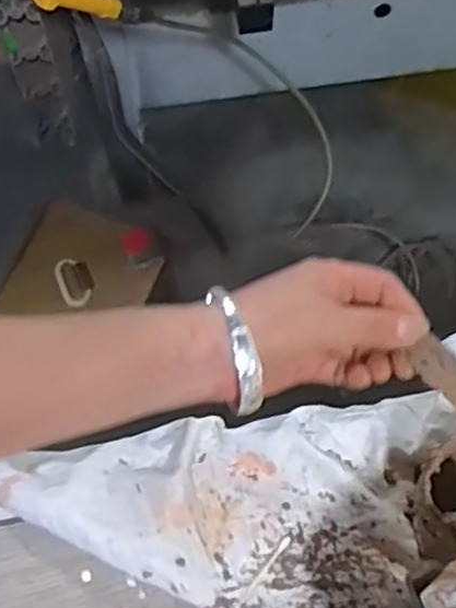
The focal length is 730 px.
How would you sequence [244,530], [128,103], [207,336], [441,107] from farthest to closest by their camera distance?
[441,107], [128,103], [244,530], [207,336]

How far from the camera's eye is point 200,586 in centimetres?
45.0

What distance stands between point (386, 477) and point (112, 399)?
0.685 ft

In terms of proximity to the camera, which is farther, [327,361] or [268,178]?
[268,178]

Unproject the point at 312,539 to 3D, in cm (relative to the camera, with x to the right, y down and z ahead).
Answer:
(5.4, 15.1, 47.2)

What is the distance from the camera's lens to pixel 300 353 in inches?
15.54

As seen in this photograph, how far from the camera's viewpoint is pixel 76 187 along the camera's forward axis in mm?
2001

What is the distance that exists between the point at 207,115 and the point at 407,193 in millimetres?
538

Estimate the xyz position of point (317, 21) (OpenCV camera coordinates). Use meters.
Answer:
(0.159, -0.501, 1.283)

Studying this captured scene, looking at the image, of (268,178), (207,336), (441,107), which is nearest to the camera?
(207,336)

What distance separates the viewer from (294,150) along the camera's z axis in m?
1.894

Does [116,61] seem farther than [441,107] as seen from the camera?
No

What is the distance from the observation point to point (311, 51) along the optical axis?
4.434 ft

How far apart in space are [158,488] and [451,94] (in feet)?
5.012

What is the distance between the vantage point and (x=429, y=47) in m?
1.386

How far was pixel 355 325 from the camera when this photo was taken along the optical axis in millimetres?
386

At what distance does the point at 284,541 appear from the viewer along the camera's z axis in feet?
1.541

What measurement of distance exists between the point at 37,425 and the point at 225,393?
0.099 metres

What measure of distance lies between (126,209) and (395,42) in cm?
91.1

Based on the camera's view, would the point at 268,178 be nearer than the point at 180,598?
No

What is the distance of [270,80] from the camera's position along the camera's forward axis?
4.671 feet

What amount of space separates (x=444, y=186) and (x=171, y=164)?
0.698 meters

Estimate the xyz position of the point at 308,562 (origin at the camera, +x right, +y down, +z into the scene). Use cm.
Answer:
(5.1, 16.3, 46.5)
